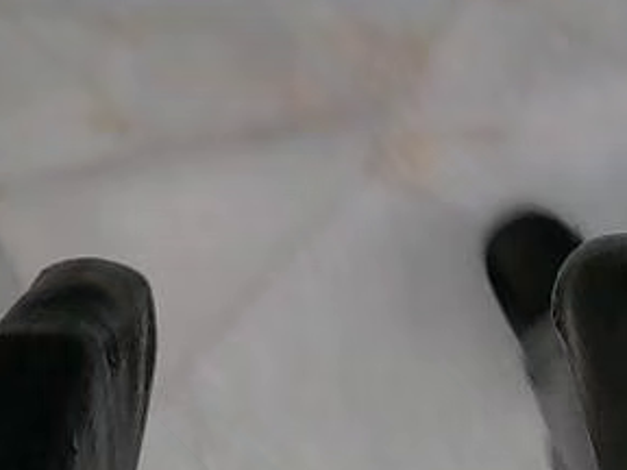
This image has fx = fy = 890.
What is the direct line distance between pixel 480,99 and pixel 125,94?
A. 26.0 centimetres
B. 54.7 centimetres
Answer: A. 26.0 centimetres
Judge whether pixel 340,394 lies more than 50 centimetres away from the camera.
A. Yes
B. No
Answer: A. Yes
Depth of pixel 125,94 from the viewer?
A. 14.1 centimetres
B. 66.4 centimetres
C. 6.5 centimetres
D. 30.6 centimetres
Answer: B. 66.4 centimetres
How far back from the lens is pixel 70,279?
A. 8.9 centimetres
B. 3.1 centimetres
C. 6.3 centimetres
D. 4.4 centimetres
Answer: A. 8.9 centimetres
